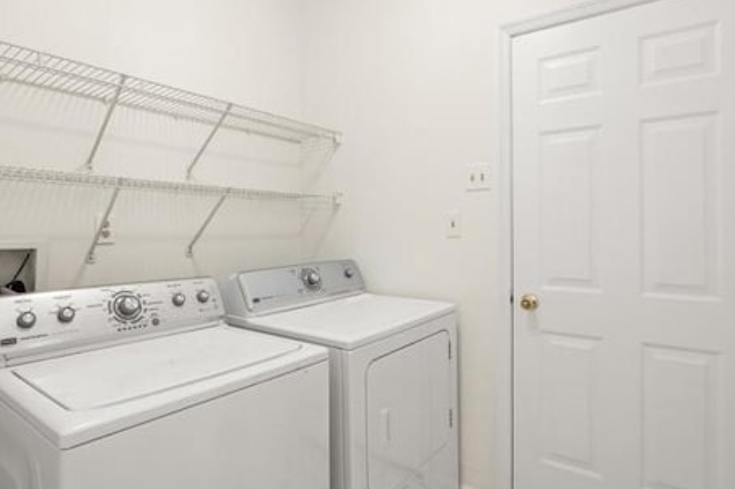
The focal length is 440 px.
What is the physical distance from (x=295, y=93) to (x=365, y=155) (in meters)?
0.63

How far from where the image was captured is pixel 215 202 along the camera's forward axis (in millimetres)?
2197

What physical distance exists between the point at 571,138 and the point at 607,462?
128 cm

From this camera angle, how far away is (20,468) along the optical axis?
1.00 metres

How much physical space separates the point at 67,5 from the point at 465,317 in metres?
2.03

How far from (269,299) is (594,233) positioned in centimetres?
134

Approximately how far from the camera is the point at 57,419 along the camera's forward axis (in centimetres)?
90

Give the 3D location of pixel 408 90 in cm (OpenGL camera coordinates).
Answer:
(21, 77, -220)

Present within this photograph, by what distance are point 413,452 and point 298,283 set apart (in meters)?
0.85

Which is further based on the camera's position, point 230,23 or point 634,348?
point 230,23

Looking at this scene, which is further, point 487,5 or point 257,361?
point 487,5

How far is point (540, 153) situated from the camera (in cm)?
184

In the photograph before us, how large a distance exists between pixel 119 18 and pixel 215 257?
1094 mm

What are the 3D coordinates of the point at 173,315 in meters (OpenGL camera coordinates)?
(-0.69, -0.25, -1.61)

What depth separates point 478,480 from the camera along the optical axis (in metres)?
2.02

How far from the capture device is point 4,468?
108cm

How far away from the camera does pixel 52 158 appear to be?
1640 mm

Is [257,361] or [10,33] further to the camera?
[10,33]

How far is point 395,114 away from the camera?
2.26 metres

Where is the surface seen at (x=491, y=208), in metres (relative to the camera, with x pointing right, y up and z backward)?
(0.55, 0.16, -1.95)

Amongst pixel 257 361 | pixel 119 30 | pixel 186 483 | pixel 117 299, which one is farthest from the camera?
pixel 119 30

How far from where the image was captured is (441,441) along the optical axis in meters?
1.91

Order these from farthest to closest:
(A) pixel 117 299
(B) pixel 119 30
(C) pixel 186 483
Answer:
(B) pixel 119 30 > (A) pixel 117 299 > (C) pixel 186 483
